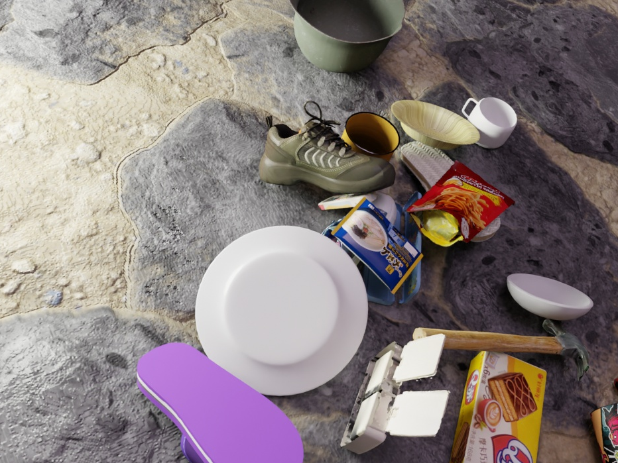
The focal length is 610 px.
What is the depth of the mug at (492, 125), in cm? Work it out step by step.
Edges: (462, 114), (516, 114)
Physical size parallel to the image plane ≈ 11.3 cm
Apparent size = 516 − 462 = 54 px
Depth = focal length × physical size / apparent size = 610 × 11.3 / 54 = 127.6 cm
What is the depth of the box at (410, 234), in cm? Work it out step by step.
Edges: (411, 195), (408, 301)
Physical size parallel to the image plane ≈ 17.8 cm
Apparent size = √((411 − 408)² + (301 − 195)²) = 106 px
Depth = focal length × physical size / apparent size = 610 × 17.8 / 106 = 102.4 cm
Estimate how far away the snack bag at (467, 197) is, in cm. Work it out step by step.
Edges: (413, 214), (464, 164)
Physical size parallel to the image plane ≈ 12.4 cm
Apparent size = √((464 − 413)² + (214 − 164)²) = 71 px
Depth = focal length × physical size / apparent size = 610 × 12.4 / 71 = 106.5 cm
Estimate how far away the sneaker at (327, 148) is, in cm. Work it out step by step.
Edges: (261, 155), (395, 175)
Physical size parallel to the image plane ≈ 22.0 cm
Apparent size = √((395 − 261)² + (175 − 155)²) = 135 px
Depth = focal length × physical size / apparent size = 610 × 22.0 / 135 = 99.4 cm
